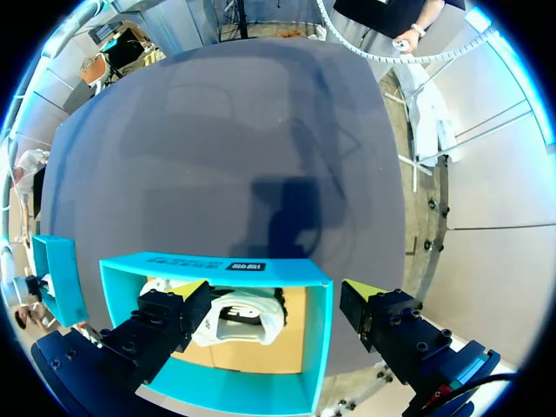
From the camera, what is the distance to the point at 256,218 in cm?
34.4

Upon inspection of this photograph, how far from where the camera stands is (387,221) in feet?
1.140

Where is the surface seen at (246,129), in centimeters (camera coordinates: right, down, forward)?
(-6.4, -17.5, 35.8)

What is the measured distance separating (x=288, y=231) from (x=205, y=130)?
11.13 inches

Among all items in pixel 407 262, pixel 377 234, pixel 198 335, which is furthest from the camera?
pixel 407 262

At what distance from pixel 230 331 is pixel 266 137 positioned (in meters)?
0.368

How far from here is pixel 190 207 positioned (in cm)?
34.5

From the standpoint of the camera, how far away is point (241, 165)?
1.154 feet

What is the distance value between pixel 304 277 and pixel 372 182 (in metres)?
0.262

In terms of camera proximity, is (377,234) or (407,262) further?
(407,262)

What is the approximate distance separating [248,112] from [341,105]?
22.2 centimetres

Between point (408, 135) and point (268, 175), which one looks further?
point (408, 135)

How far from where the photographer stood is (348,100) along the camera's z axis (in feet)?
1.210

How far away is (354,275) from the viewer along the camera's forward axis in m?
0.338

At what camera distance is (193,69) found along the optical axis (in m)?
0.374

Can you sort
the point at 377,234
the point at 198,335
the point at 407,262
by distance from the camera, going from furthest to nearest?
1. the point at 407,262
2. the point at 377,234
3. the point at 198,335

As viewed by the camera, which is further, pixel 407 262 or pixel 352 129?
pixel 407 262

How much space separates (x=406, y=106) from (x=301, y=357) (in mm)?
1929

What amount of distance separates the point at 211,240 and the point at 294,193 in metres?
0.184

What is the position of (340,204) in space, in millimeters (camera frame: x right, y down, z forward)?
(127, -16, 348)

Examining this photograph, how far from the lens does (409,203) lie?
1.132 m

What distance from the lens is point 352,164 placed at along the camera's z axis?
1.166 feet

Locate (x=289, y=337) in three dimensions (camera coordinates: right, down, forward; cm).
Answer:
(2.7, 26.3, 32.2)
